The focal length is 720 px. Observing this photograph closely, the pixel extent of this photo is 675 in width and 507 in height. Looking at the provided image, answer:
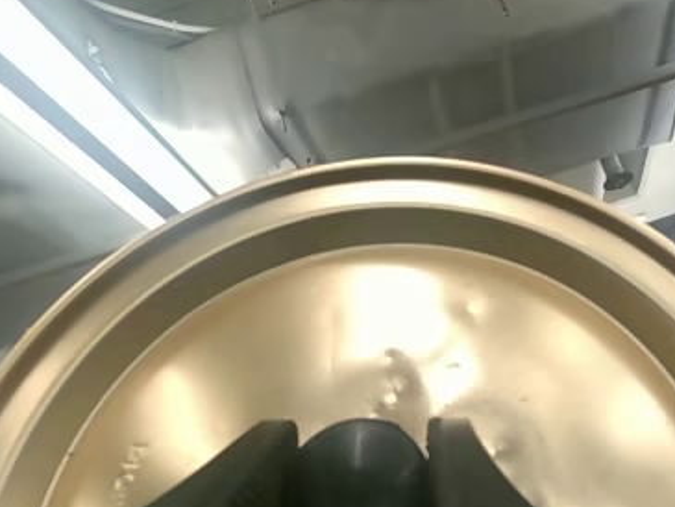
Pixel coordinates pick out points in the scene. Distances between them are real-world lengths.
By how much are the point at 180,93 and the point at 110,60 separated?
193mm

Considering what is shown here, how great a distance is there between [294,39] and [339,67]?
0.140m

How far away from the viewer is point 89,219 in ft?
7.503

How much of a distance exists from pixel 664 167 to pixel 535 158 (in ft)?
2.573

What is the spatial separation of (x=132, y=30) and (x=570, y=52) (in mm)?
1270

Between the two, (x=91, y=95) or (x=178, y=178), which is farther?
(x=178, y=178)

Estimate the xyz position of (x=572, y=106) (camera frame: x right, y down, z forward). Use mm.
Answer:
(716, -451, 2129)

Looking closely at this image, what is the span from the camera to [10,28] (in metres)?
1.421

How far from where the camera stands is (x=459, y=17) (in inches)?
72.95

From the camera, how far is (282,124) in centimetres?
208.5

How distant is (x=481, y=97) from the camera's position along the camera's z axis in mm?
2063

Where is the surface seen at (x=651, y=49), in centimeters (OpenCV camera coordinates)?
(89.4, -58.6, 195.3)

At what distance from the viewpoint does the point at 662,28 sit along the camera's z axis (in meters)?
1.892

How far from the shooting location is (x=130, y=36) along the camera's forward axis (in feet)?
7.184

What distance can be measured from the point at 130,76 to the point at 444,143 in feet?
3.008

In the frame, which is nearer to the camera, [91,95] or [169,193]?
[91,95]

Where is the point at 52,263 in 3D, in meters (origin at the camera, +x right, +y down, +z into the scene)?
(-0.906, 0.034, 2.462)

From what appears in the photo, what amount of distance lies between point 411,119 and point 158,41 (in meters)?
0.773

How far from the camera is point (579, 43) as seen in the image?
1.915m

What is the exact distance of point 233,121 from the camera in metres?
2.073
